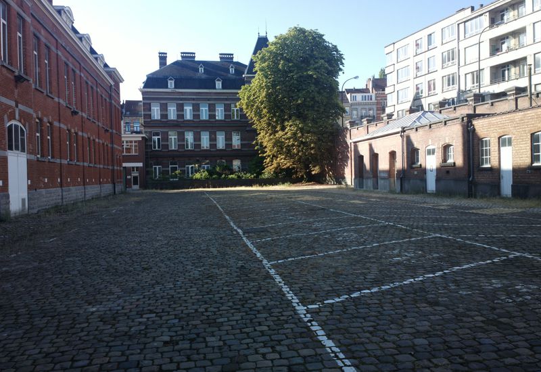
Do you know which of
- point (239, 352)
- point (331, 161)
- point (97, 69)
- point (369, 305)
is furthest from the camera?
point (331, 161)

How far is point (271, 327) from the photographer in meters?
4.53

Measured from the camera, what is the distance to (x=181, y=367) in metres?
3.65

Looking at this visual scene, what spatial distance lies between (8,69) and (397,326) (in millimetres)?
18275

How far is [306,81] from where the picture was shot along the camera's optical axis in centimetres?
4428

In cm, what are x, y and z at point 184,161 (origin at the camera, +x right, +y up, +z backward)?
(-1175, 339, -6256)

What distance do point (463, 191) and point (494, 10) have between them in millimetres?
35222

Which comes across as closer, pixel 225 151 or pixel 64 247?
pixel 64 247

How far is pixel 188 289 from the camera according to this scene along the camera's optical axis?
6.12 m

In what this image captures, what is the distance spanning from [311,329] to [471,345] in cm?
143

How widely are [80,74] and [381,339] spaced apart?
101 ft

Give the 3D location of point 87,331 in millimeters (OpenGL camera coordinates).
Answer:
(-1816, -1446, -4520)

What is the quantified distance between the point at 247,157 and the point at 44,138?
141 feet

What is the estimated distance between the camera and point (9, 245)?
10.8 metres

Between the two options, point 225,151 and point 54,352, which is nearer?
point 54,352

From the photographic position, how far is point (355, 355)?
3.81 metres

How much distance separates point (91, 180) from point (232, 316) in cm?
2975

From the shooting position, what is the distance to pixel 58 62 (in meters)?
25.1

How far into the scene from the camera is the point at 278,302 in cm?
536

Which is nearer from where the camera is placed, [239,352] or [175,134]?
[239,352]

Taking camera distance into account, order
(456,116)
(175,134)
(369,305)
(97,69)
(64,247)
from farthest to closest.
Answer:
(175,134) > (97,69) > (456,116) > (64,247) > (369,305)

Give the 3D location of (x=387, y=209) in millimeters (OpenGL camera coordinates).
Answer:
(4577, -910, -17766)

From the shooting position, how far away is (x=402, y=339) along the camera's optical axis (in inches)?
163
